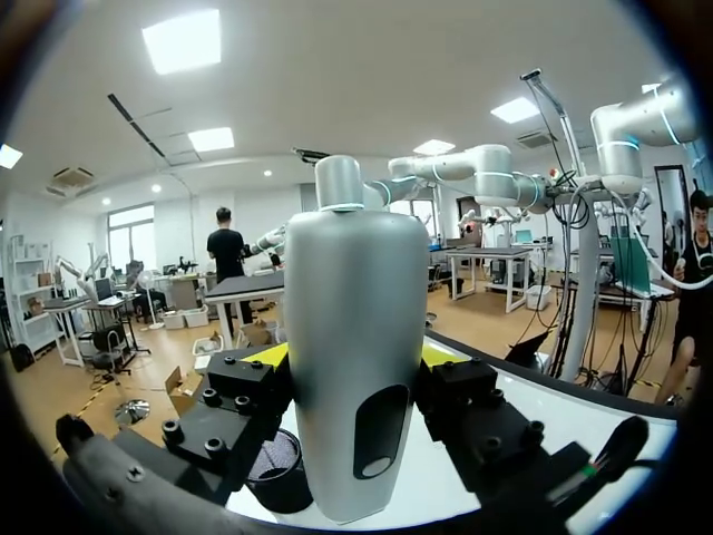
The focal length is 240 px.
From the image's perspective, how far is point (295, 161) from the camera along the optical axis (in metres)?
3.770

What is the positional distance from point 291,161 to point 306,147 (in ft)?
1.500

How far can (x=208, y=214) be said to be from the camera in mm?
4387

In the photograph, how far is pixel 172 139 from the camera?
6.700 feet

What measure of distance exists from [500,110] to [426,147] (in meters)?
1.733

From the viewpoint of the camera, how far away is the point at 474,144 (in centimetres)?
358.9

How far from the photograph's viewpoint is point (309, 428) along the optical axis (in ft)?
0.264

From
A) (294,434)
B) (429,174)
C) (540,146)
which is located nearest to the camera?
(294,434)

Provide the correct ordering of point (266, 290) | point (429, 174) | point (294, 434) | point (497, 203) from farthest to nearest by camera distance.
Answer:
point (266, 290), point (429, 174), point (497, 203), point (294, 434)

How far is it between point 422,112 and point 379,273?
129.16 inches

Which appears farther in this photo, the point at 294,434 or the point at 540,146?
the point at 540,146

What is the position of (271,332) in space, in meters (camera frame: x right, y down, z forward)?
(-0.854, 0.732, 2.197)

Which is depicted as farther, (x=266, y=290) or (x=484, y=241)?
(x=484, y=241)

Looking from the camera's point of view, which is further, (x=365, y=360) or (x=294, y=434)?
(x=294, y=434)

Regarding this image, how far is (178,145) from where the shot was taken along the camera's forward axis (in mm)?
2245

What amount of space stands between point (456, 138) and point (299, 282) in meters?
4.289

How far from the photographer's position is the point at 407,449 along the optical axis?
0.248 m

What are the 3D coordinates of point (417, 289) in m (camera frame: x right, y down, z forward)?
(0.022, 0.010, 0.080)

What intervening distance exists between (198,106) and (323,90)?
4.462 ft

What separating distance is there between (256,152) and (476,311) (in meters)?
4.000

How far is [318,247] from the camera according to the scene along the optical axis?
0.073 m

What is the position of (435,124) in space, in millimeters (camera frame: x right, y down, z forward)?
(1164, -2000, 2909)

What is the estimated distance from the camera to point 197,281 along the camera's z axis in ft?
11.127
